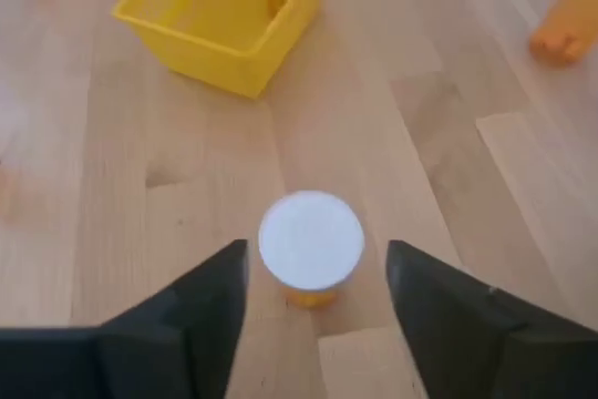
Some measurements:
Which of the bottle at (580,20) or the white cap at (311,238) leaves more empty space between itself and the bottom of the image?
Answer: The bottle.
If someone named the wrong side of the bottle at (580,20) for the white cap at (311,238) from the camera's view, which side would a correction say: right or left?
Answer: Left.
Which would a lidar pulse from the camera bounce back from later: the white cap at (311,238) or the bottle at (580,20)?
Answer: The bottle.
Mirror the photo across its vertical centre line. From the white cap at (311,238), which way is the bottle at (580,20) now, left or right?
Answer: Left.
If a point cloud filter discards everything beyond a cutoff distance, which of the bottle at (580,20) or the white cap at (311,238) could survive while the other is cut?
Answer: The white cap.
